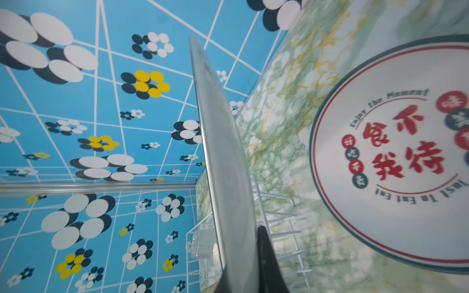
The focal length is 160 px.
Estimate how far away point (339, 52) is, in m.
0.259
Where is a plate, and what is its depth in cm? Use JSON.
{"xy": [389, 141], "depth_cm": 18.4}
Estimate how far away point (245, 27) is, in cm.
38.2
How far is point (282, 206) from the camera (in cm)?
33.6
